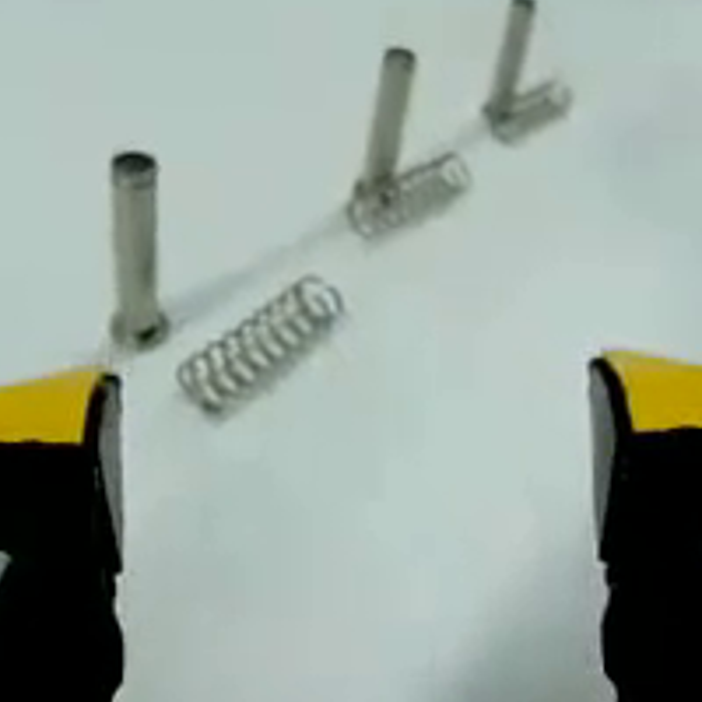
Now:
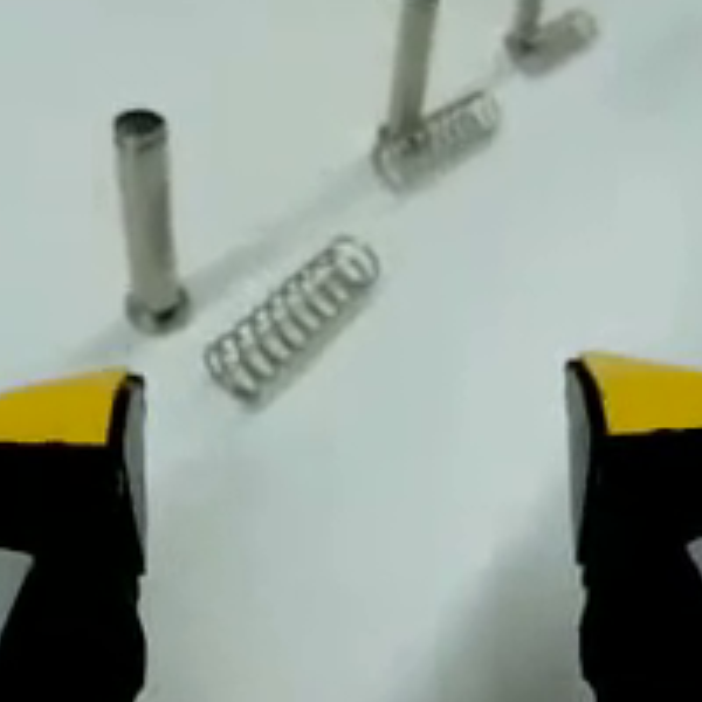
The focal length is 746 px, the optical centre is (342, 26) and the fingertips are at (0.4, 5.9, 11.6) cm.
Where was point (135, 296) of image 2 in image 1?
[119, 316]
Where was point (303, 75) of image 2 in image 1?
[289, 128]
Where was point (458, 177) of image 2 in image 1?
[427, 230]
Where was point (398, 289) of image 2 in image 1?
[366, 326]
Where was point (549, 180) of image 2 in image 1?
[523, 234]
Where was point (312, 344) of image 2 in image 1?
[278, 369]
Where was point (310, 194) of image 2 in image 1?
[287, 238]
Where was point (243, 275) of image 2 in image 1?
[219, 304]
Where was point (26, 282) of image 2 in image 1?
[22, 301]
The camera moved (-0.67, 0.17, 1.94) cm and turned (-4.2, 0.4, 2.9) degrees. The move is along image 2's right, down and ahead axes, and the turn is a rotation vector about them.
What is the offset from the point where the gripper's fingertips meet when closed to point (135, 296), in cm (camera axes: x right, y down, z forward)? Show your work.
In image 1: (119, 316)
Lens distortion: too large to triangulate
Estimated depth ≈ 16.8 cm
Right of the camera ≈ -5.0 cm
Down from the camera ≈ 6.6 cm
Offset = (right, down, depth) − fingertips = (-5.0, 6.6, 16.8) − (0.4, 5.9, 11.6) = (-5.4, 0.7, 5.2) cm
Would closing now pinch that exact spot? no
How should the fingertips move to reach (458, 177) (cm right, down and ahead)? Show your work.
In image 1: (427, 230)
Lens distortion: small
Without the rotation = (427, 230) rotated by (4.2, -0.4, -2.9) degrees = (429, 168)
Disparity in x = 429 − 458 = -29 px
Pixels from centre = 429 − 342 = 87 px
Depth = (focal length × move right − pixels from centre × move ahead) / disparity = (746 × (-0.67) − 87 × 1.94) / (-29) = (-499.82 − 168.78) / (-29) = -668.6 / (-29) = 23.1 cm
Right of the camera = (x − centre x) × depth / focal length = (458 − 342) × 23.1 / 746 = 3.6 cm
Down from the camera = (y − centre y) × depth / focal length = (177 − 26) × 23.1 / 746 = 4.7 cm
Offset = (right, down, depth) − fingertips = (3.6, 4.7, 23.1) − (0.4, 5.9, 11.6) = (3.2, -1.2, 11.5) cm
Would closing now pinch that exact spot? no
